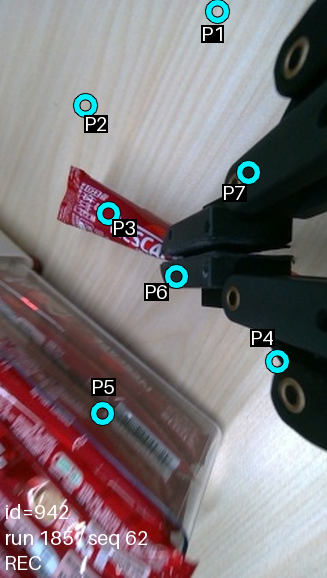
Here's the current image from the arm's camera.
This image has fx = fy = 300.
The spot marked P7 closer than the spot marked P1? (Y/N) Y.
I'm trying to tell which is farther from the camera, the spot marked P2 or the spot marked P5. The spot marked P2.
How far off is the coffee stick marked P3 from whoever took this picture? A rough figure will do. Around 5 in.
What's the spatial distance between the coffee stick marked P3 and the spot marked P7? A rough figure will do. Around 3 in.
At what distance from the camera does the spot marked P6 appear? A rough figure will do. Around 4 in.
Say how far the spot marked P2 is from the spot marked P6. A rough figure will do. Around 6 in.
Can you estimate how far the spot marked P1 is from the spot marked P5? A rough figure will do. Around 7 in.
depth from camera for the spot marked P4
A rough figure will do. Around 5 in.
